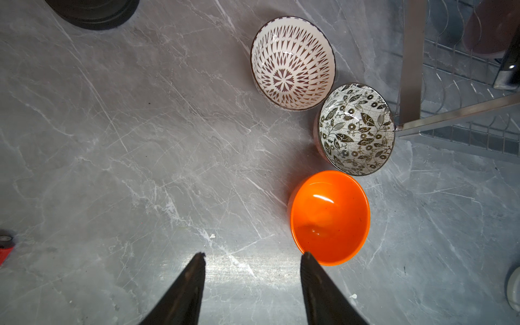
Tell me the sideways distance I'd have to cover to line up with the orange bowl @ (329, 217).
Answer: Right 4.4in
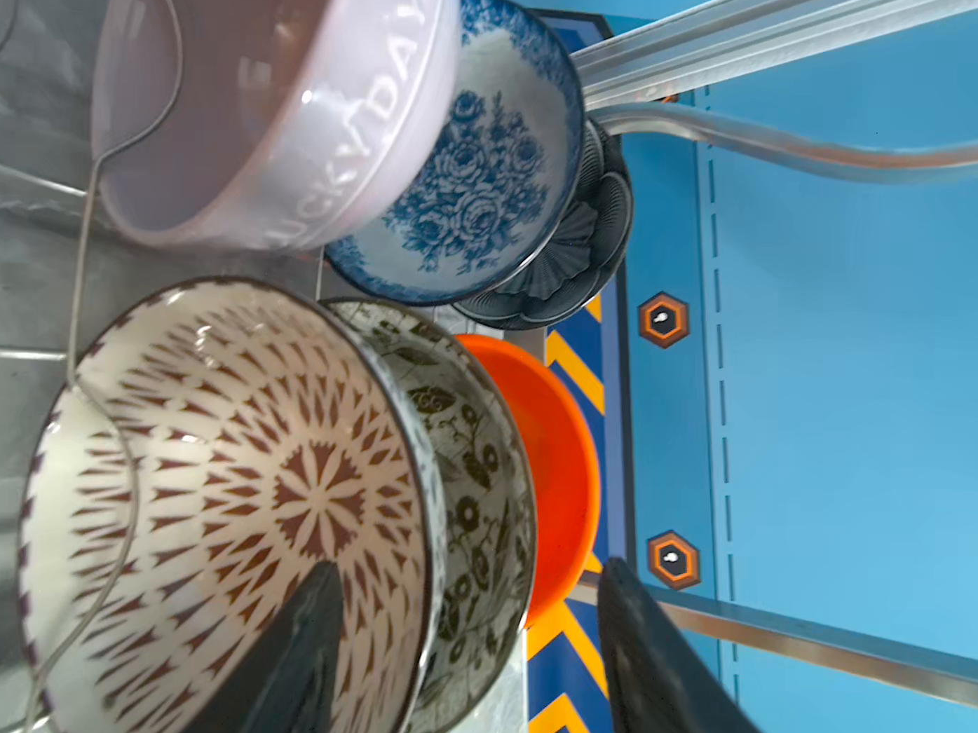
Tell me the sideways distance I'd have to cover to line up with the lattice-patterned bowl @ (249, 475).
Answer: Left 2.7in
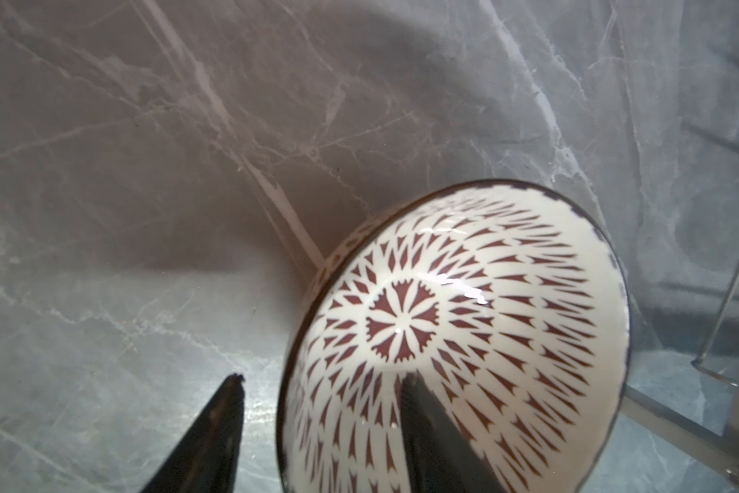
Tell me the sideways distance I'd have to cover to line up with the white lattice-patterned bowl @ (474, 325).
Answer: Right 2.5in
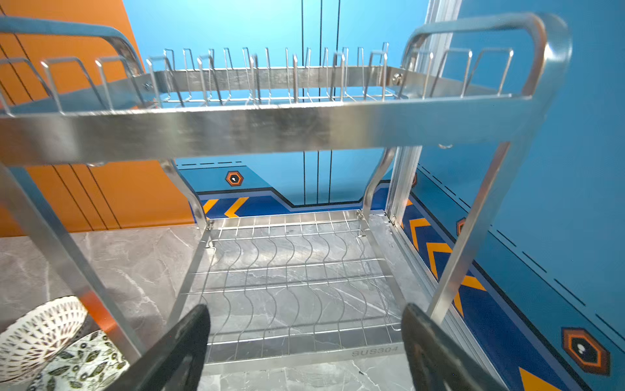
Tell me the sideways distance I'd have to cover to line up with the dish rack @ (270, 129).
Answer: Left 1.0in
